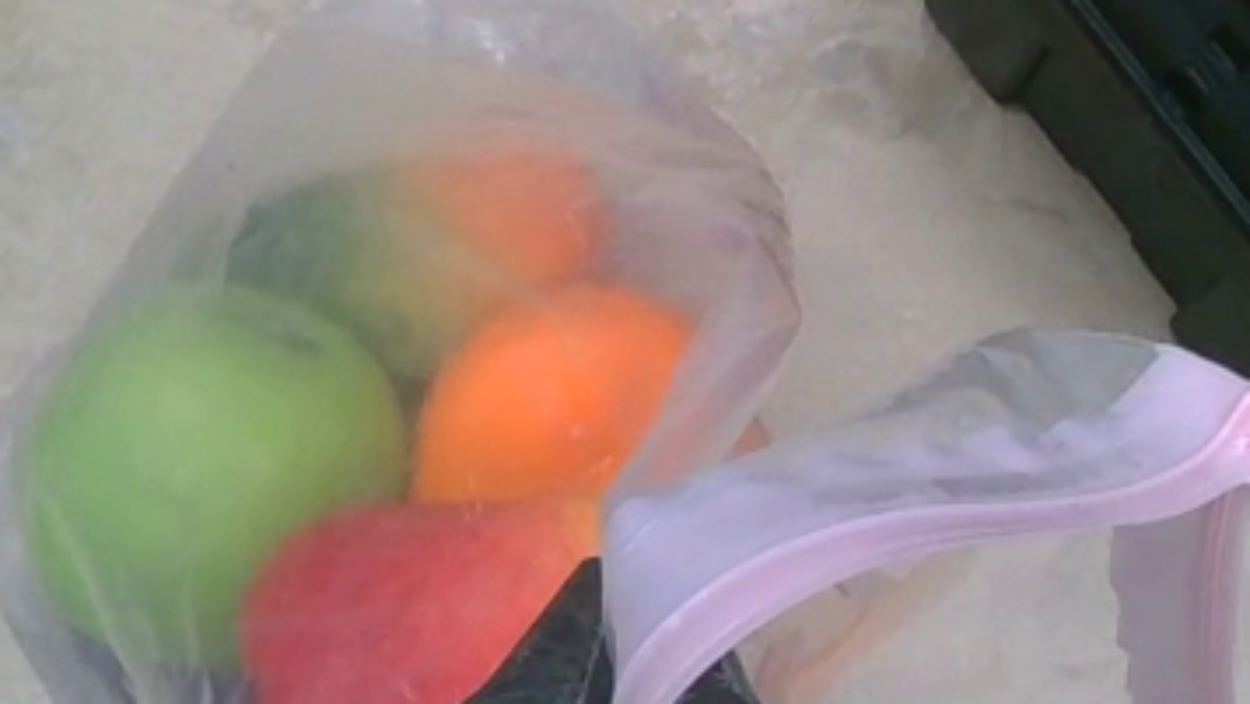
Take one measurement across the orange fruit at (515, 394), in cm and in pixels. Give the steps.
Physical size ≈ 5.0 cm
Opposite edges: (428, 394), (663, 394)
Size in pixels = 663 - 428 = 235 px
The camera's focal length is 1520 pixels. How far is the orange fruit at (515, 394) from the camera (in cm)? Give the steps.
Distance = focal length × physical size / size in pixels = 1520 × 5.0 / 235 = 32.3 cm
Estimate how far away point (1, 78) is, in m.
0.42
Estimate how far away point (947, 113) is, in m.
0.43
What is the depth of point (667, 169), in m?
0.41
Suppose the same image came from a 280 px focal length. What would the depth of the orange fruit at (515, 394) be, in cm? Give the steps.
Distance = focal length × physical size / size in pixels = 280 × 5.0 / 235 = 6.0 cm
